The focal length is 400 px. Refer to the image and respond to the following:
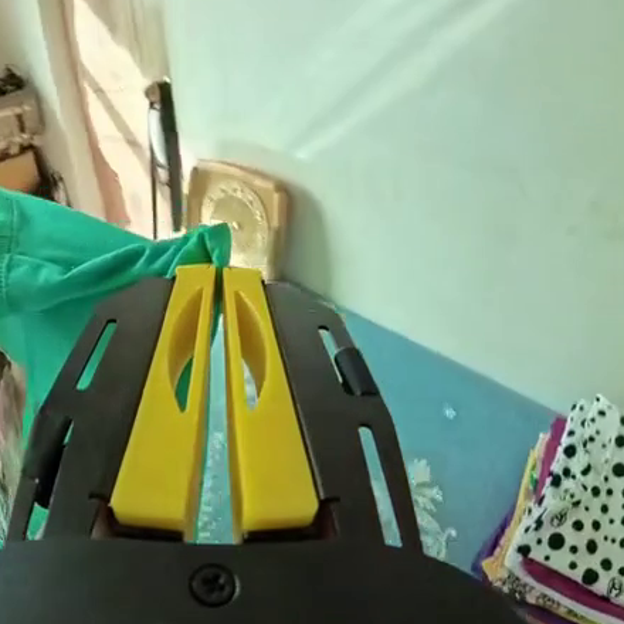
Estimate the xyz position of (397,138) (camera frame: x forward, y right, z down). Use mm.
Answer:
(783, 191, -352)

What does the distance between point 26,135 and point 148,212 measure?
0.94m

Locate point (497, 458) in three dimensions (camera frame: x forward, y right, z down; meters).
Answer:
(0.763, 0.388, 0.295)

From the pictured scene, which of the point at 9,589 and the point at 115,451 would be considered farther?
the point at 115,451

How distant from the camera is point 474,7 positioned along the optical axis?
56.2 centimetres

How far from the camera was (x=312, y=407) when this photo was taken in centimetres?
8.0

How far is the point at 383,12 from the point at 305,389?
32.96 inches

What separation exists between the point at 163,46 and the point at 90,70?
656 millimetres

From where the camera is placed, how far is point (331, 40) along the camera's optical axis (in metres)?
0.74

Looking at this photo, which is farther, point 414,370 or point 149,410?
point 414,370

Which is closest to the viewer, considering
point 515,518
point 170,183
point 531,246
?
point 515,518

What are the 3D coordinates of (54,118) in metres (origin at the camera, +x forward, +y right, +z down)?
(1.585, -1.284, -1.006)

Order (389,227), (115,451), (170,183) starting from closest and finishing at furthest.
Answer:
(115,451)
(389,227)
(170,183)

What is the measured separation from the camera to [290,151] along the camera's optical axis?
3.128 ft

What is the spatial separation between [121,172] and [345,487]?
6.211 ft

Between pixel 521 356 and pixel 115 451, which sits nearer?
pixel 115 451

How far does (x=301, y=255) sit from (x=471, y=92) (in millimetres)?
612

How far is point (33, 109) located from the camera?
5.158ft

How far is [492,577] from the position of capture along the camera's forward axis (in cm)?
52.1

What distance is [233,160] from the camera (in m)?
1.08

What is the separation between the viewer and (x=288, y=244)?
1.11 m

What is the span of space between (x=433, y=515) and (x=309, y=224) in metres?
0.73

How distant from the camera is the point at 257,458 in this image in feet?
0.23
